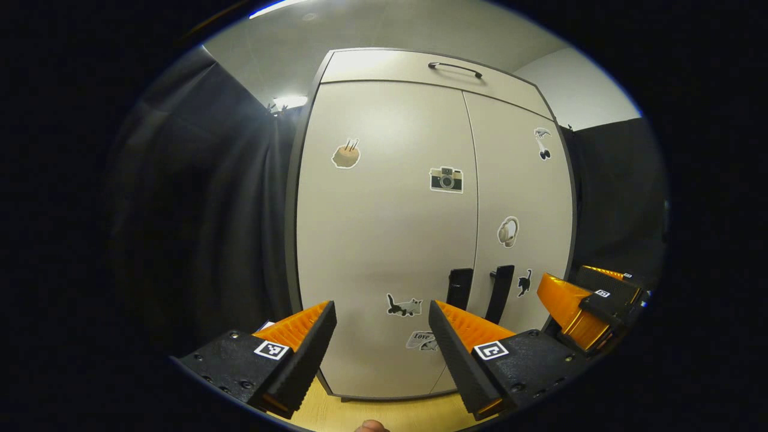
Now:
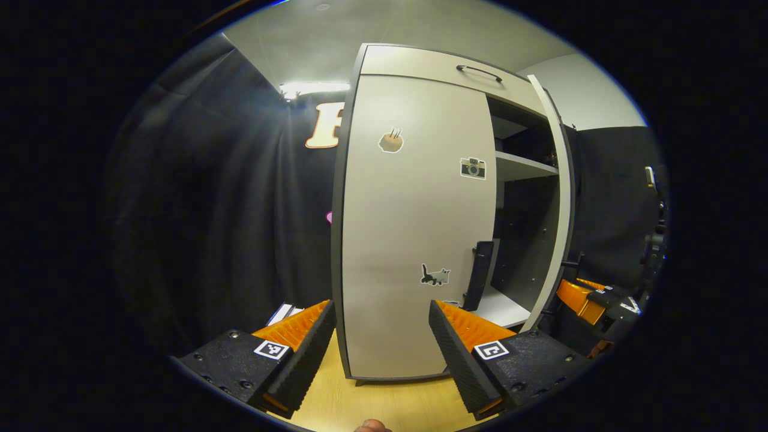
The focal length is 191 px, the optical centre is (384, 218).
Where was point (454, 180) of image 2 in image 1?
[422, 196]
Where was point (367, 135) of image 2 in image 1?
[321, 149]
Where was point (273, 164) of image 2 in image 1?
[260, 179]
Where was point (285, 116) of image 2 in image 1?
[272, 129]
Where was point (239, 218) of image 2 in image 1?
[226, 233]
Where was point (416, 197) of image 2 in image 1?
[376, 217]
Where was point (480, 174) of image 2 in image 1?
[455, 186]
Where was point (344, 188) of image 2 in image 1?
[298, 209]
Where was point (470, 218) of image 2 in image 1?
[445, 239]
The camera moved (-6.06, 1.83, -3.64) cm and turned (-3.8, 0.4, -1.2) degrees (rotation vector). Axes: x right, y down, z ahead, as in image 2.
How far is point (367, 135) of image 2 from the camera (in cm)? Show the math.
Match in image 1: (321, 149)
Lens distortion: too large to triangulate
Depth by eye ≈ 27.6 cm
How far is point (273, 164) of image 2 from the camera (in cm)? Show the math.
Match in image 1: (260, 179)
Lens distortion: too large to triangulate
Depth by eye ≈ 78.8 cm
